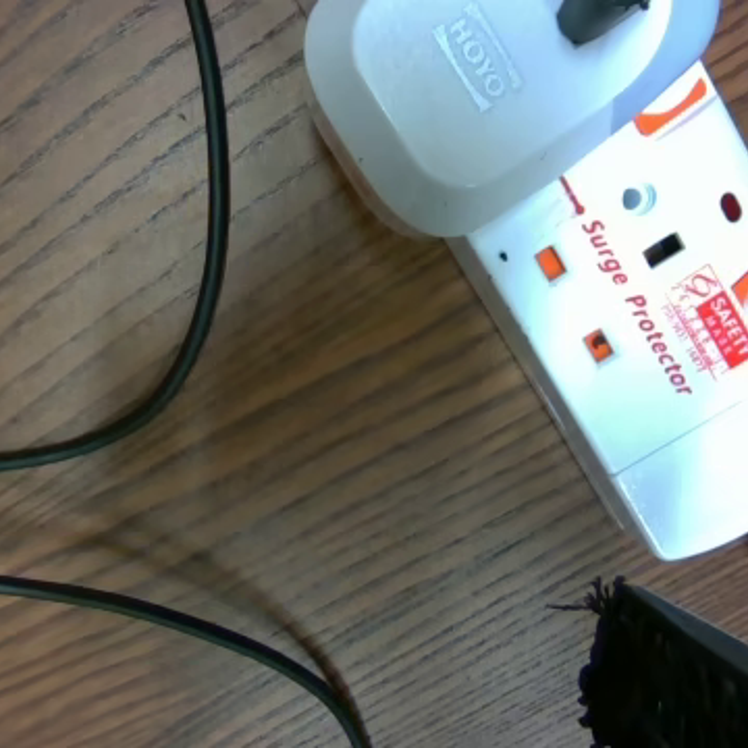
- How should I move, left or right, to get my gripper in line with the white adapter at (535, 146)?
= right
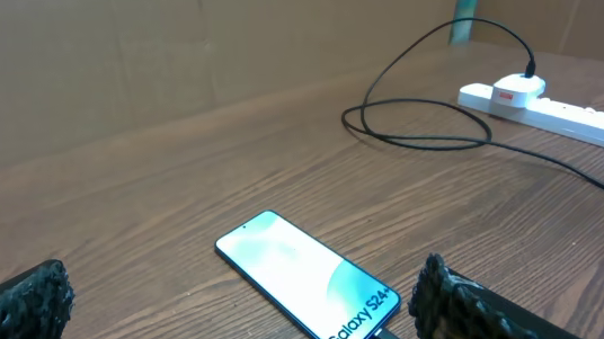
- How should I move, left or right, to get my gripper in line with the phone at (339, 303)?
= right
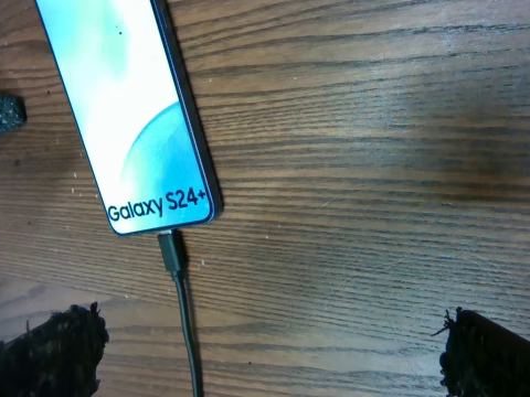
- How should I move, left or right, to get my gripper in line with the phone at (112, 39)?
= left
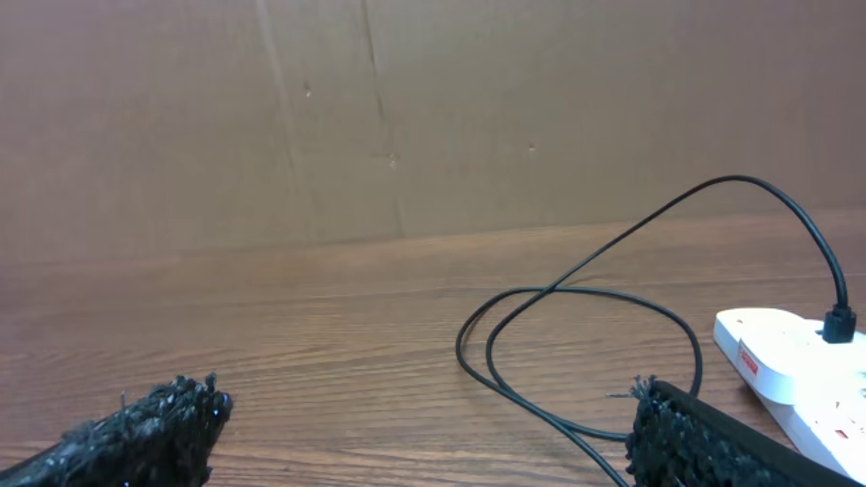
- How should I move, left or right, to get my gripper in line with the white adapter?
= right
